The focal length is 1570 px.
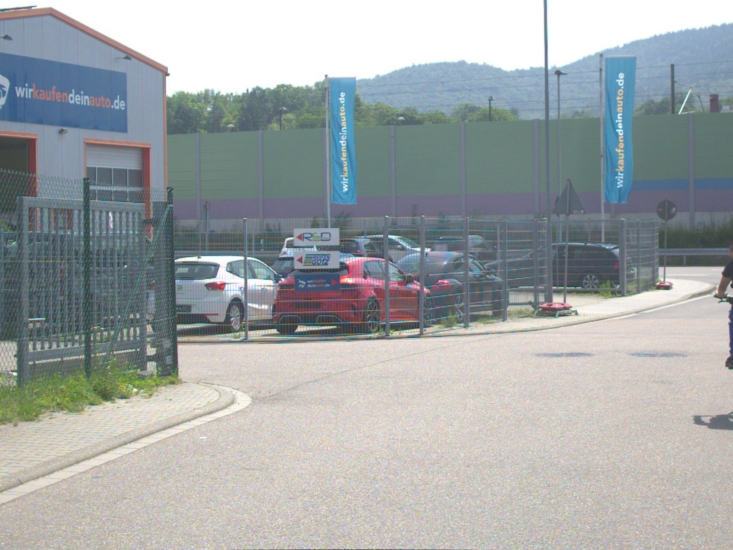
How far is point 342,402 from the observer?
15.1 metres

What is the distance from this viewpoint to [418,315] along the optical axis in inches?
1174

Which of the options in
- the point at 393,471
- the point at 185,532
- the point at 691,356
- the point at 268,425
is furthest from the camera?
the point at 691,356

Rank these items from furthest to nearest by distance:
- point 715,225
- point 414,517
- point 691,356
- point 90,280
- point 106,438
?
point 715,225, point 691,356, point 90,280, point 106,438, point 414,517

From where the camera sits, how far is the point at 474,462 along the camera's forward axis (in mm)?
11000

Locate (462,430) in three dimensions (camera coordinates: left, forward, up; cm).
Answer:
(-78, 1281, -126)

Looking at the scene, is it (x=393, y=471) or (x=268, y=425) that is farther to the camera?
(x=268, y=425)

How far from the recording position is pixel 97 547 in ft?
25.5

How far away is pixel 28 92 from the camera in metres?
48.2

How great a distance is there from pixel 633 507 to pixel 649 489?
0.74 m

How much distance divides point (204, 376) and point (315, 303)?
31.7ft

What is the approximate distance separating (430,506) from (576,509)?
2.80 feet

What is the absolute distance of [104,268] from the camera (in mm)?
15542

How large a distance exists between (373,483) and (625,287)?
3472 centimetres

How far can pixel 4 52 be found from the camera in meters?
47.3

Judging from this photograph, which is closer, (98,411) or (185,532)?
(185,532)

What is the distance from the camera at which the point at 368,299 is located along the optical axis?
27.8m

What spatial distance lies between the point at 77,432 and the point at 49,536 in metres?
3.98

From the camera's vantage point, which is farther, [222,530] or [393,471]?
[393,471]

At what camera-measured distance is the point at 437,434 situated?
12562 millimetres

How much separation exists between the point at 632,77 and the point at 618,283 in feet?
44.2

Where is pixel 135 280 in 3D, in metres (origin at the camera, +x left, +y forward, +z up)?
(2.50, 16.96, -0.06)

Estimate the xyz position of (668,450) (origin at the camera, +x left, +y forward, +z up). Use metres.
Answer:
(-2.23, 11.64, -1.29)
